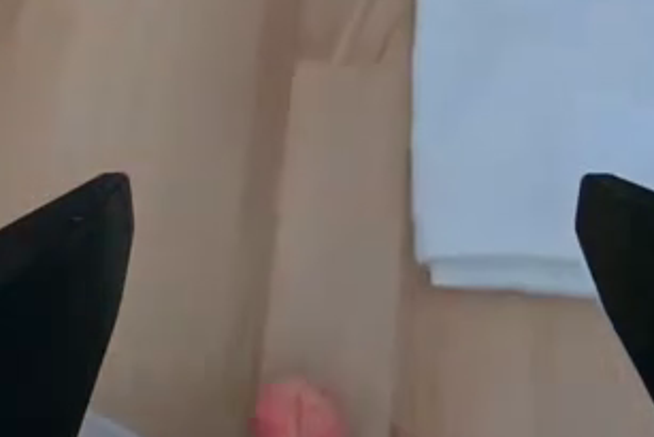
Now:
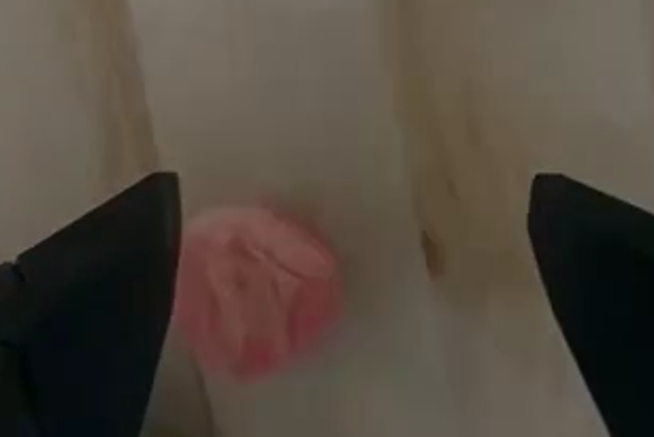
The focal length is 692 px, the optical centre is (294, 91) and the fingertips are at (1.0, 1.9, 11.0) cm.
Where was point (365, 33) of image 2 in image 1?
[386, 312]
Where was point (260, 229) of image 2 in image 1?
[312, 396]
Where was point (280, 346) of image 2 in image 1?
out of view
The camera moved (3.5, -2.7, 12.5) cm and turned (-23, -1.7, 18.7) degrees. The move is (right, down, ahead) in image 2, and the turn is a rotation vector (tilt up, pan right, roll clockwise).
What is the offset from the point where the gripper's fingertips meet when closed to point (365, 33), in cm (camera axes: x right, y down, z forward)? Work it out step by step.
Match in image 1: (386, 312)
Lens distortion: small
With the camera's turn undone = (386, 312) rotated by (23, 1.7, -18.7) degrees = (423, -11)
Shift in x = 423 - 365 = 58 px
Pixels from centre = 423 - 294 = 129 px
Depth = (focal length * move right - pixels from centre * move ahead) / shift = (692 * 3.5 - 129 * 12.5) / 58 = (2422 - 1612.5) / 58 = 809.5 / 58 = 14.0 cm
Right of the camera = (x - centre x) * depth / focal length = (365 - 294) * 14.0 / 692 = 1.4 cm
Down from the camera = (y - centre y) * depth / focal length = (33 - 91) * 14.0 / 692 = -1.2 cm
Offset = (right, down, depth) - fingertips = (1.4, -1.2, 14.0) - (1.0, 1.9, 11.0) = (0.4, -3.1, 3.0) cm
Between the fingers? no
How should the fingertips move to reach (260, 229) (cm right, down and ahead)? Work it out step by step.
Match in image 1: (312, 396)
Lens distortion: small
With the camera's turn undone = (312, 396) rotated by (23, 1.7, -18.7) degrees = (376, 83)
Shift in y = 83 - 229 = -146 px
Pixels from centre = 83 - 91 = -8 px
Depth = (focal length * move down - pixels from centre * move ahead) / shift = (692 * (-2.7) - (-8) * 12.5) / (-146) = (-1868.4 - (-100)) / (-146) = -1768.4 / (-146) = 12.1 cm
Right of the camera = (x - centre x) * depth / focal length = (260 - 294) * 12.1 / 692 = -0.6 cm
Down from the camera = (y - centre y) * depth / focal length = (229 - 91) * 12.1 / 692 = 2.4 cm
Offset = (right, down, depth) - fingertips = (-0.6, 2.4, 12.1) - (1.0, 1.9, 11.0) = (-1.6, 0.5, 1.1) cm
Between the fingers? maybe
